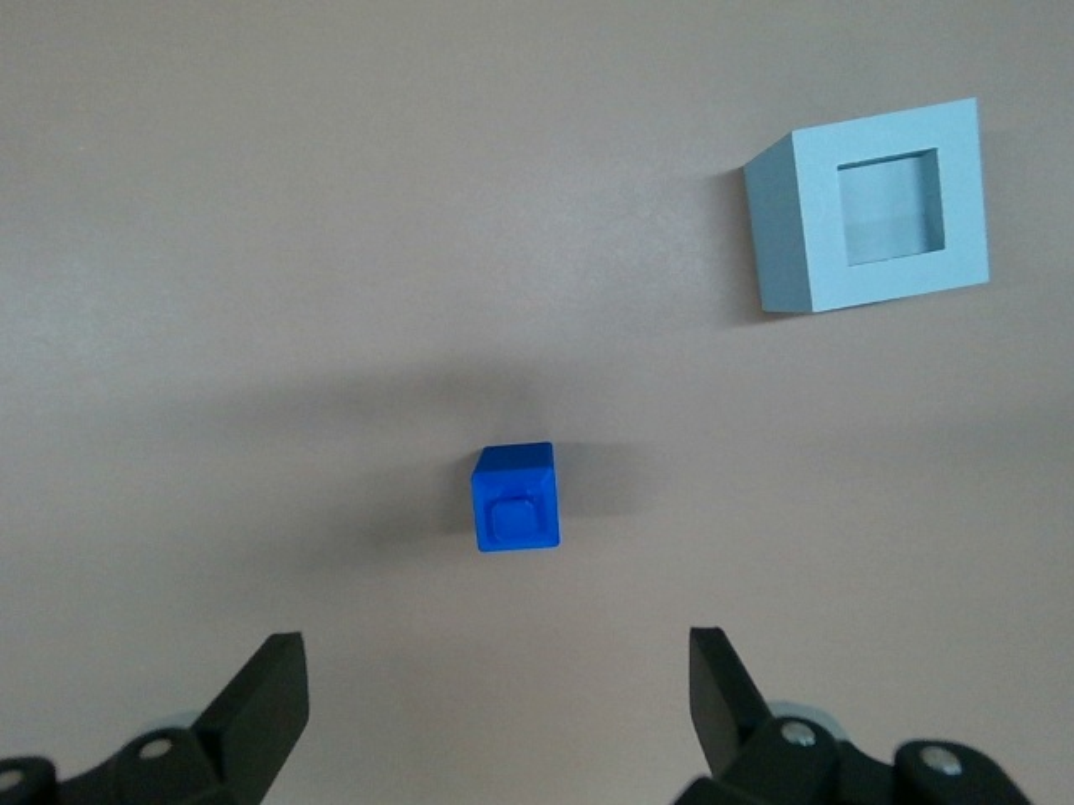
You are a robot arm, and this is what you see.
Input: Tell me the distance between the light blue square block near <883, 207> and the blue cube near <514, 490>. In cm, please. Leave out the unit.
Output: 24.3
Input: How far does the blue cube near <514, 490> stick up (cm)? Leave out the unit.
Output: 7.5
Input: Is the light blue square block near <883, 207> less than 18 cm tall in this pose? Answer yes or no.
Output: yes
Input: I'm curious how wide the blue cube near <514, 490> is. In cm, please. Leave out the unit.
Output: 4.4
